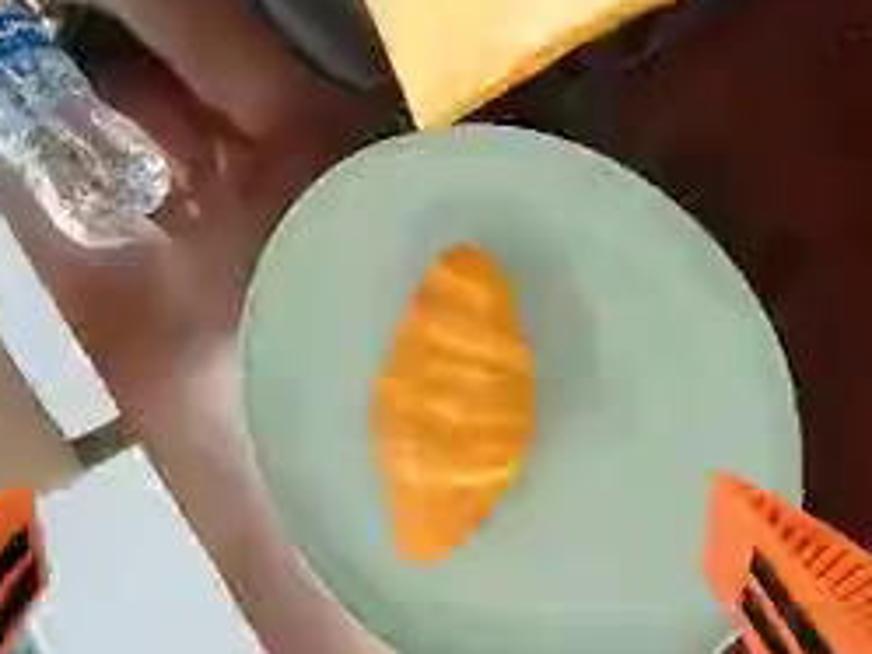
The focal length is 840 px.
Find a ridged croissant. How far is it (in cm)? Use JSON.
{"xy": [453, 396], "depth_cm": 33.9}
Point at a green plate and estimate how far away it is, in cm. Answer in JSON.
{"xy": [569, 606], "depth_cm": 36.7}
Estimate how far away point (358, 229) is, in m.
0.385
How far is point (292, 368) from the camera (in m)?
0.423
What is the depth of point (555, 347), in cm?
35.7
